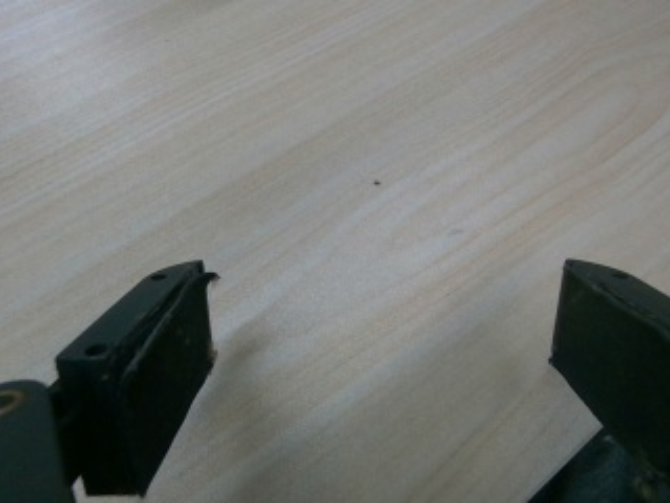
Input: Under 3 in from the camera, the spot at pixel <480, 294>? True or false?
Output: false
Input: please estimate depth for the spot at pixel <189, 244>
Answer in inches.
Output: ~4.9 in
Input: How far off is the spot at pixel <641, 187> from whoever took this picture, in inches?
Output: ~5.2 in
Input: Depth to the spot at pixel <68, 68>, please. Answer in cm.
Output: ~15.1 cm
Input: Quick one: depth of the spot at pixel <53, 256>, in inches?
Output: ~4.8 in
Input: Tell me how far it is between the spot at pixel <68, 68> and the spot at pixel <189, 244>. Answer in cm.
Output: ~8.2 cm
